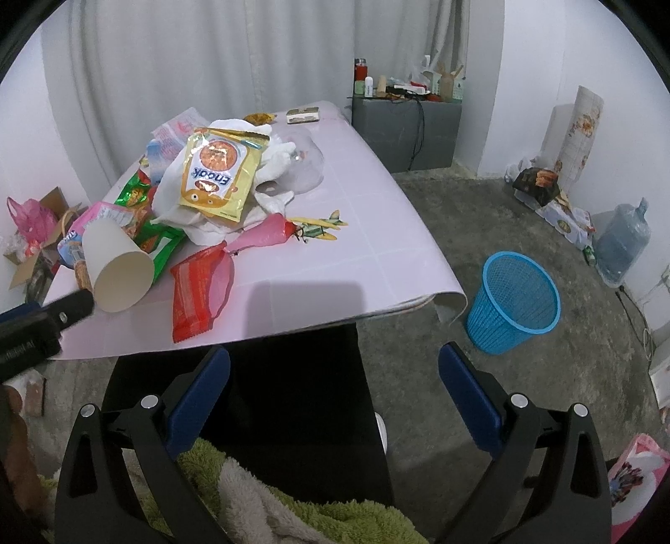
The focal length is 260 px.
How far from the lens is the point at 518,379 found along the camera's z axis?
1.830 feet

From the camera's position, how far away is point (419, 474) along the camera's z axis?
0.448 metres

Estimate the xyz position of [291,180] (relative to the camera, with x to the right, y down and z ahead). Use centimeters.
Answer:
(-5.3, -12.3, 31.3)

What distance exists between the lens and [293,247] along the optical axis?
0.242 m

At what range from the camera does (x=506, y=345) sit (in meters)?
0.542

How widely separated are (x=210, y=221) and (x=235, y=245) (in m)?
0.050

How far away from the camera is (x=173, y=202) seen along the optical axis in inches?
9.61

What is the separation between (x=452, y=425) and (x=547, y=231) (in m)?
1.060

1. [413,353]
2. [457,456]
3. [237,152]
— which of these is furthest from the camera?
[413,353]

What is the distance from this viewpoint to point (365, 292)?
20.5 cm

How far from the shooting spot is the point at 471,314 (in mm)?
634

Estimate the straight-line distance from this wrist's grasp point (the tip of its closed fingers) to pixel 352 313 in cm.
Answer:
6.7

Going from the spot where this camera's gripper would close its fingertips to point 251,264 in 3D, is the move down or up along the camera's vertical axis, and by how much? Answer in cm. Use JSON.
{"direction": "up", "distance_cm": 4.7}

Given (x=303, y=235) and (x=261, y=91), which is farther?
(x=261, y=91)

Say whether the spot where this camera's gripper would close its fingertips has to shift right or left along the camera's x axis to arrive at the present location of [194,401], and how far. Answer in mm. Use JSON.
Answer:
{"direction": "left", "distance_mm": 47}

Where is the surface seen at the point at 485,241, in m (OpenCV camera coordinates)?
(0.616, -0.140, 0.903)

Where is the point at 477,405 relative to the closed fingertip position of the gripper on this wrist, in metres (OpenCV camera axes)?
(0.046, 0.006, -0.062)

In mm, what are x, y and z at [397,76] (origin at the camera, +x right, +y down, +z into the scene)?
(346, -1067, 1037)

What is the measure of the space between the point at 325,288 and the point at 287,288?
32 millimetres

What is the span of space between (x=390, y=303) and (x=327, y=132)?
40.0 cm

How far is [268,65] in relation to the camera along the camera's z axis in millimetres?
802

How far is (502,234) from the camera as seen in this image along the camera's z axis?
0.927 meters

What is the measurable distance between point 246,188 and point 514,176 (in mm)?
1561

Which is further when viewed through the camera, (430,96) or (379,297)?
(430,96)

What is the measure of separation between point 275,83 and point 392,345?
3.677 ft

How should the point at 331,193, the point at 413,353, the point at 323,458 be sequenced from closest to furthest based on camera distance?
the point at 323,458 < the point at 331,193 < the point at 413,353

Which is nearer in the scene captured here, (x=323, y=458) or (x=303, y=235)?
(x=323, y=458)
